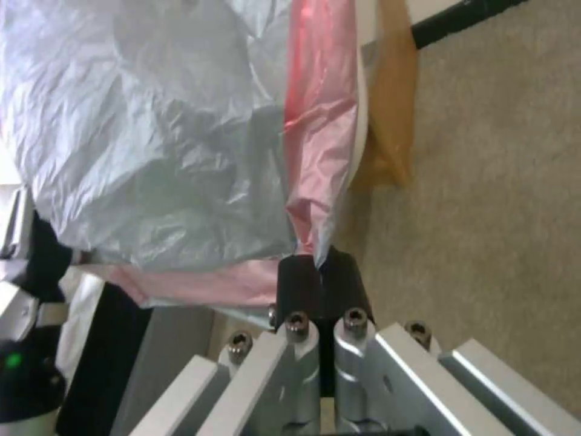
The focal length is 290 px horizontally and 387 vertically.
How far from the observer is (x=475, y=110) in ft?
1.979

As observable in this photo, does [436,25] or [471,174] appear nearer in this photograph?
[471,174]

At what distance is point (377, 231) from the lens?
65.2 centimetres

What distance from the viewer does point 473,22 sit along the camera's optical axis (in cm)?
68.1

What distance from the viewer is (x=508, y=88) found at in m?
0.577

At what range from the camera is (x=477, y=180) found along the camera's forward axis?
0.554 meters

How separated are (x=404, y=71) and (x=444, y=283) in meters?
0.371

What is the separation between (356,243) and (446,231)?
0.630 ft

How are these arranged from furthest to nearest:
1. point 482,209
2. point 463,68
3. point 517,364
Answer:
point 463,68 → point 482,209 → point 517,364

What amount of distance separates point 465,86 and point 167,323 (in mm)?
800

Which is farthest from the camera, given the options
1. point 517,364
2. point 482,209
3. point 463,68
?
point 463,68

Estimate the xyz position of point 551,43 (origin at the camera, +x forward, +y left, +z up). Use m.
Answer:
(0.559, -0.501, 0.254)

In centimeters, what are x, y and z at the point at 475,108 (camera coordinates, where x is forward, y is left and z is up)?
(60.7, -38.5, 17.4)

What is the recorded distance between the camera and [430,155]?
63.2 centimetres

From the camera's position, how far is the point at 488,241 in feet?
1.678

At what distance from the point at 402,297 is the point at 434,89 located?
14.92 inches

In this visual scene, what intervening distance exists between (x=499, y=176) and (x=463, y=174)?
0.061m

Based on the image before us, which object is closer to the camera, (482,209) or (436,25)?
(482,209)

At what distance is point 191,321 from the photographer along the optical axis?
762mm

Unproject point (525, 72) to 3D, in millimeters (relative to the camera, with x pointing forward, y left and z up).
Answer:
(569, -460, 216)

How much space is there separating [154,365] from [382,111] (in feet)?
2.122

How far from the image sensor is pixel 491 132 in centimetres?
56.8

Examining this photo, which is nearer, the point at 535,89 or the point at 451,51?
the point at 535,89
